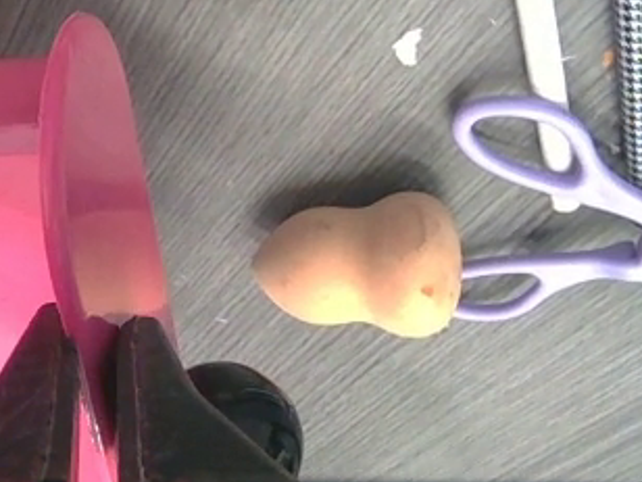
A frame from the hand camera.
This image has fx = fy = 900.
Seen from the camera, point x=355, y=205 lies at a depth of 26.5 centimetres.
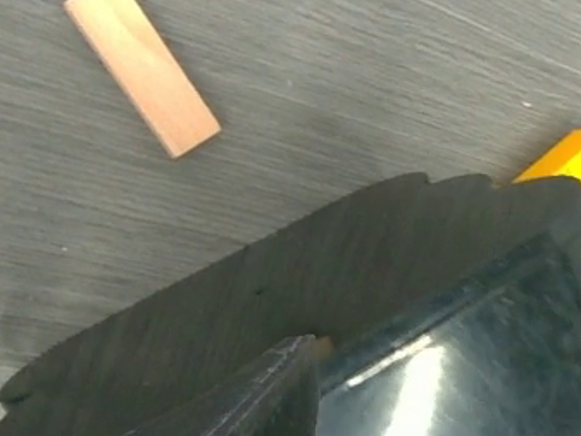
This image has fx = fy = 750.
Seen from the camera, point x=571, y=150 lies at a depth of 39.0 centimetres.
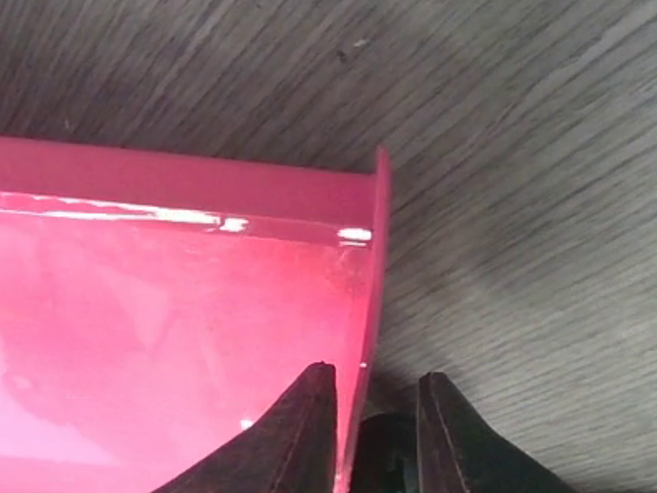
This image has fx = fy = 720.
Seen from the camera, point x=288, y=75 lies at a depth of 15.2 centimetres.
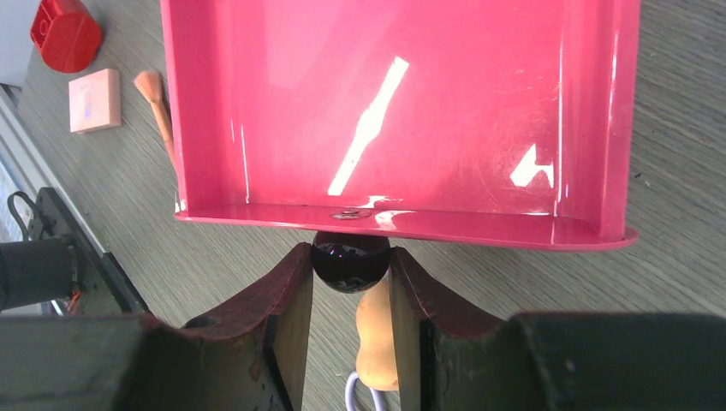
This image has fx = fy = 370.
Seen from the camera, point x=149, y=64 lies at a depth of 32.4 centimetres.
